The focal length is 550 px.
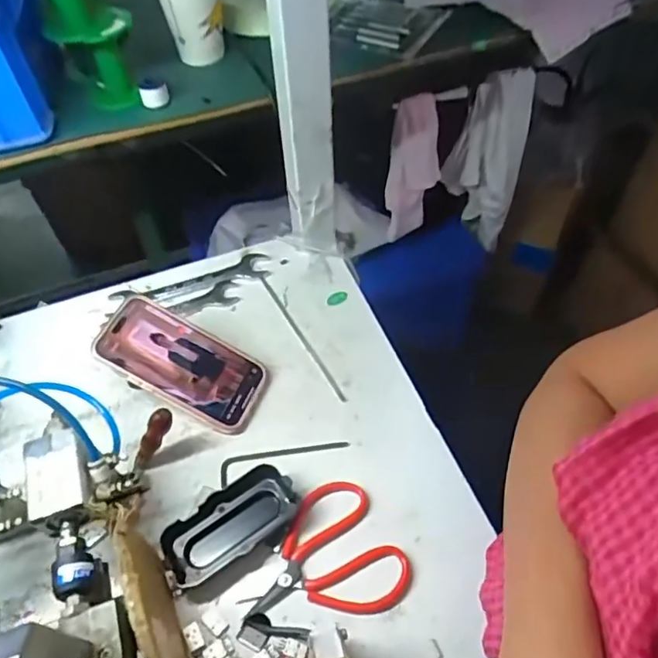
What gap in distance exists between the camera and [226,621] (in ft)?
1.316

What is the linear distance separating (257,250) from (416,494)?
32.3 cm

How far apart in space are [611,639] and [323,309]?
1.308ft

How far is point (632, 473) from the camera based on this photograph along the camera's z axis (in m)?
0.258

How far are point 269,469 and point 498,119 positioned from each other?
0.761m

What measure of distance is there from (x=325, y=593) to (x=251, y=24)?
0.597 m

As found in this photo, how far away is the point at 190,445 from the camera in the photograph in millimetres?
487

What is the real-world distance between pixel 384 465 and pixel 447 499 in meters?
0.058

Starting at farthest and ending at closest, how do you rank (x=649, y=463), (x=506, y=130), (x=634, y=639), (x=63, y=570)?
1. (x=506, y=130)
2. (x=63, y=570)
3. (x=649, y=463)
4. (x=634, y=639)

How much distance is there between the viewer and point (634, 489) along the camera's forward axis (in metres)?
0.254

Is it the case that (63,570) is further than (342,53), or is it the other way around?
(342,53)

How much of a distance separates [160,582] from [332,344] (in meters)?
0.266

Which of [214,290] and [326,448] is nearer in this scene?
[326,448]

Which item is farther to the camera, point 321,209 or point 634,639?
point 321,209

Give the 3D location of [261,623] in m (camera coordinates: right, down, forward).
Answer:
(-0.050, 0.220, 0.399)

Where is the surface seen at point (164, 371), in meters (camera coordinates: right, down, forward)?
(-0.149, 0.039, 0.485)

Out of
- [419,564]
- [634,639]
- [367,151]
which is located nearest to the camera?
[634,639]

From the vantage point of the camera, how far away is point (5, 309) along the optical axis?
126.0 centimetres

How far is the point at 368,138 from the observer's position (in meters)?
1.006

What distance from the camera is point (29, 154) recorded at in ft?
1.745

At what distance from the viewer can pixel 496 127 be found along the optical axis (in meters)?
0.951

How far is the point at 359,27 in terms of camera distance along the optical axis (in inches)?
24.63

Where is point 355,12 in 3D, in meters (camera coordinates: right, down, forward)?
(0.029, -0.364, 0.640)
